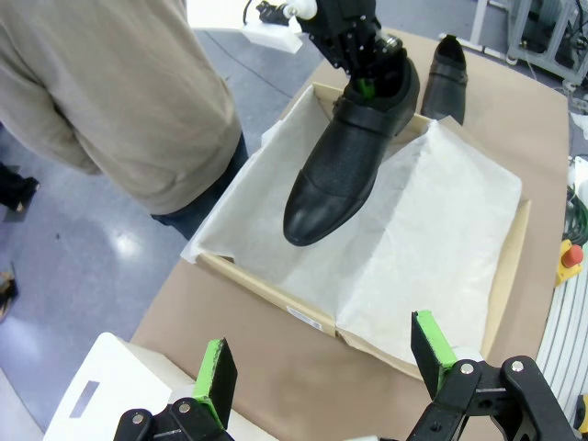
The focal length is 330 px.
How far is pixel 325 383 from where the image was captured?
0.439 metres

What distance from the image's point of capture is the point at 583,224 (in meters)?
0.558

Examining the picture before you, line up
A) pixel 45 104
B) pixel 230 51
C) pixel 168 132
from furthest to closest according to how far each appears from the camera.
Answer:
pixel 230 51 → pixel 168 132 → pixel 45 104

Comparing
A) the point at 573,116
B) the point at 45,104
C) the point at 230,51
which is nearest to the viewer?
the point at 45,104

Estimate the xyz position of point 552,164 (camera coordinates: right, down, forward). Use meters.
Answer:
(0.524, -0.124, 0.526)

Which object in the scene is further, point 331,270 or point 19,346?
point 19,346

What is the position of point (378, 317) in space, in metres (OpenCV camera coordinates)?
(0.097, 0.106, 0.369)

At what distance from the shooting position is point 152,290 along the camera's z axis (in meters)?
1.593

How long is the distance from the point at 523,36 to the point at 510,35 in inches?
3.93

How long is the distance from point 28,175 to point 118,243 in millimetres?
1411

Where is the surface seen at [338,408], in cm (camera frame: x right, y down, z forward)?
(6.3, 25.8, 42.1)

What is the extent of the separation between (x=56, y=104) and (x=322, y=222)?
475mm

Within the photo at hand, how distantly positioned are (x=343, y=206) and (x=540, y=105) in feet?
2.064

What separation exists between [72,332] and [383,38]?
2.038m

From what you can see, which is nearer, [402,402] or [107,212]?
[402,402]

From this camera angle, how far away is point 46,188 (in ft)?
6.785

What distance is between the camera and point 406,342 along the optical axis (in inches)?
14.92

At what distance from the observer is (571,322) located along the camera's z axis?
20.11 inches

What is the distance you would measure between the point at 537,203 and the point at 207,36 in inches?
101.04

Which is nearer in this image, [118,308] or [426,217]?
[426,217]

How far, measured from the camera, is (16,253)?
1.886 m

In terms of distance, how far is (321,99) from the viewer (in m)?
0.545

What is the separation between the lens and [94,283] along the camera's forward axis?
5.487 ft
